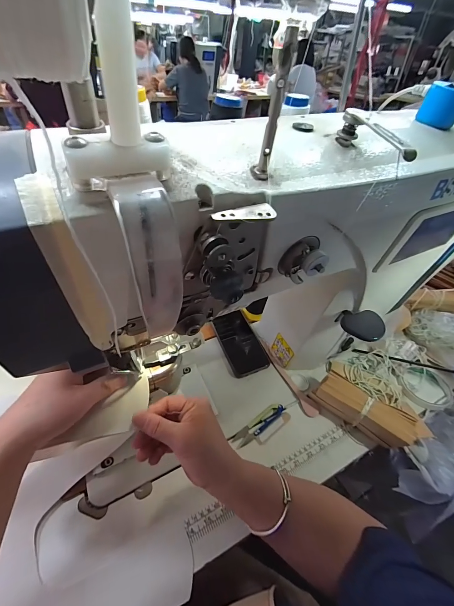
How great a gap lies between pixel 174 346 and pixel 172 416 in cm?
7.7

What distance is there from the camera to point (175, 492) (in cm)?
40.6

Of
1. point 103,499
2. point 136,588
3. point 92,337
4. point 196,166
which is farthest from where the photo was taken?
point 103,499

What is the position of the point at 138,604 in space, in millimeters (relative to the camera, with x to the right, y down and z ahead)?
(-102, 342, 336)

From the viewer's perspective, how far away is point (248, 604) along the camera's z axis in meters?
0.29

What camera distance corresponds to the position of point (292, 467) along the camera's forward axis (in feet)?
1.45

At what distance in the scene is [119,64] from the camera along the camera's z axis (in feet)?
0.34

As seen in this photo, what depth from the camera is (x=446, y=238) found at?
346 mm

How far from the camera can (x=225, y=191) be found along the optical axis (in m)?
0.16

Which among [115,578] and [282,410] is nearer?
[115,578]

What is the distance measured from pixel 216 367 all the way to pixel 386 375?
1.053ft

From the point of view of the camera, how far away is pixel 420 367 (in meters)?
0.56

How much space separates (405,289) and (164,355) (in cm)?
38.3

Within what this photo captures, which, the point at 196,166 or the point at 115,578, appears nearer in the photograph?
the point at 196,166

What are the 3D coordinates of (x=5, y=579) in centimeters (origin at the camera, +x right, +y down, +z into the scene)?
(-25.0, 31.0, 32.6)

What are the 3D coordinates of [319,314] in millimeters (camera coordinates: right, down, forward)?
(135, 15, 416)

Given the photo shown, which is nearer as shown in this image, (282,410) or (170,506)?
(170,506)

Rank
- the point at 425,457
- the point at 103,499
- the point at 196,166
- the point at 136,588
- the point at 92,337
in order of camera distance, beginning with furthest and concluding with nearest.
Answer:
1. the point at 425,457
2. the point at 103,499
3. the point at 136,588
4. the point at 92,337
5. the point at 196,166

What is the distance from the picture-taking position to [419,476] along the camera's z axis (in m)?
0.49

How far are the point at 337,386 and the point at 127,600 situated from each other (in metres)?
0.39

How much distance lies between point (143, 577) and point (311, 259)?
421 mm

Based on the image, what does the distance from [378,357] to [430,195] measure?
379mm

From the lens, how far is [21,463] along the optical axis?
9.80 inches
